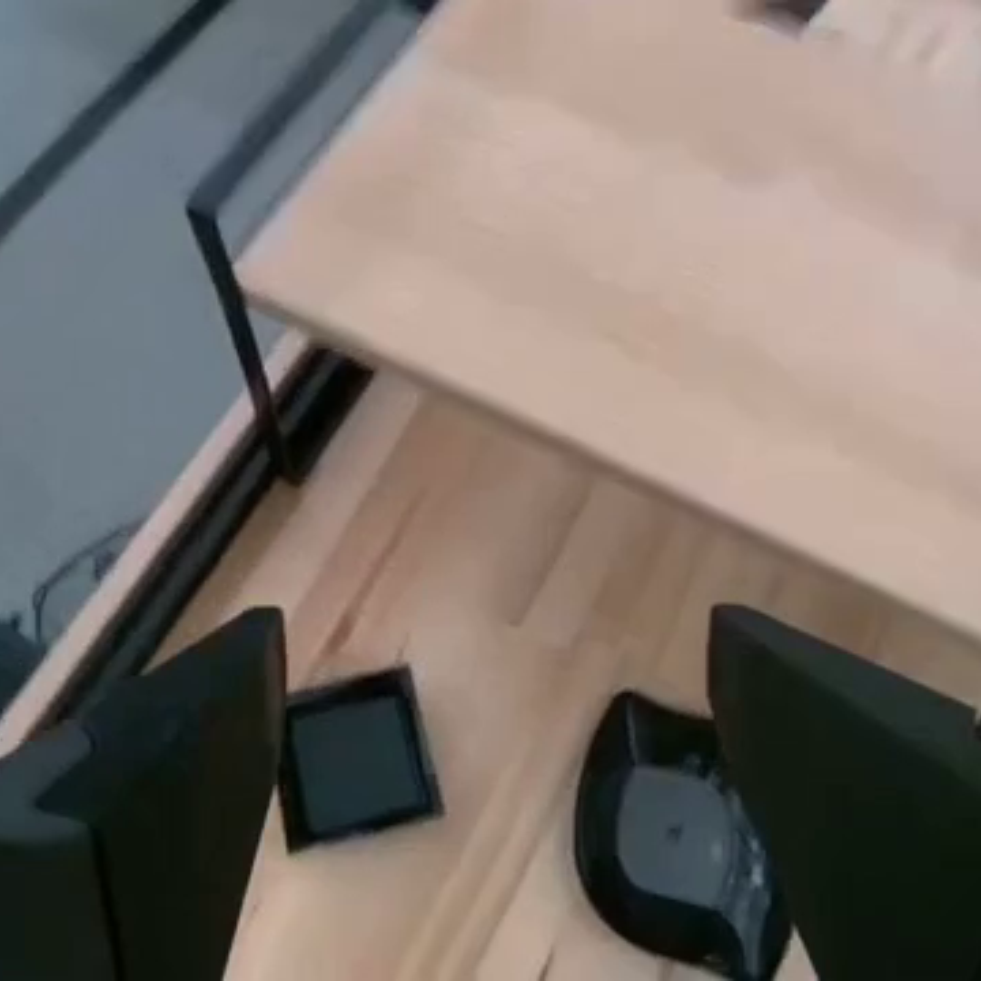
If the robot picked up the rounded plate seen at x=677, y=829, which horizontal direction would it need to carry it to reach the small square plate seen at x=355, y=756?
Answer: left
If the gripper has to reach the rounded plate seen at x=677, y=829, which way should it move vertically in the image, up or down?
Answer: down
